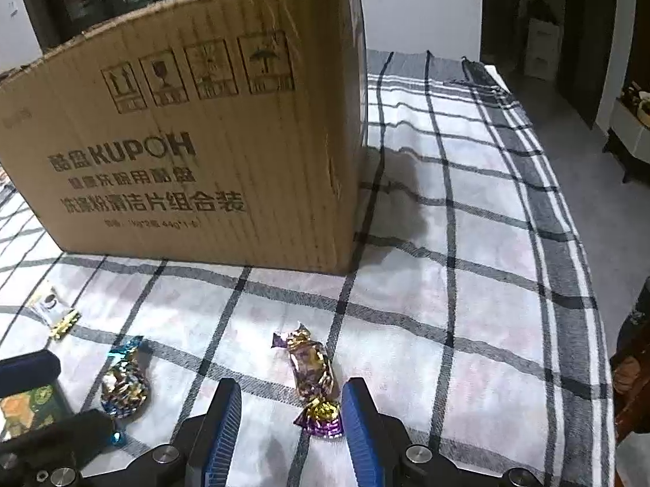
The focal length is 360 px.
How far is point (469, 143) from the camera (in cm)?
26.7
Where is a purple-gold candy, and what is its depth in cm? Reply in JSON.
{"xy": [319, 419], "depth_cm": 14.3}
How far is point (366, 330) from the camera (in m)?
0.173
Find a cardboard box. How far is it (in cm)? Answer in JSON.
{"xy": [201, 126], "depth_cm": 13.1}
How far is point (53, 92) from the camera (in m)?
0.121
